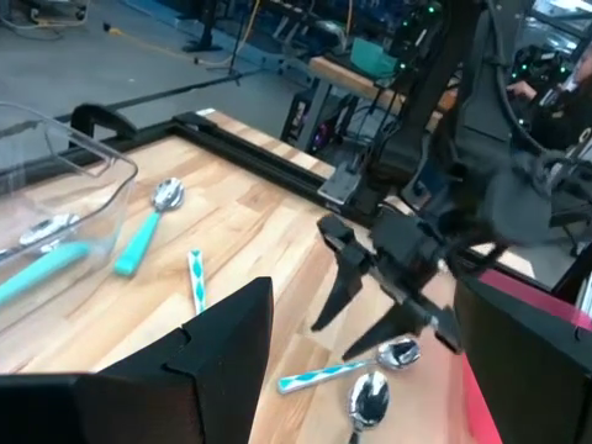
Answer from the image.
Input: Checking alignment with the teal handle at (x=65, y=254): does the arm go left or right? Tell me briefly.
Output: Left.
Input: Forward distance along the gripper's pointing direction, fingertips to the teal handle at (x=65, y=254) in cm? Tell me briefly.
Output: 25.8 cm or so.
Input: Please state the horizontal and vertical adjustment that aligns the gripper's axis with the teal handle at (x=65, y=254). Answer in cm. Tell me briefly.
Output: Shift 26.9 cm to the left and 10.4 cm down.
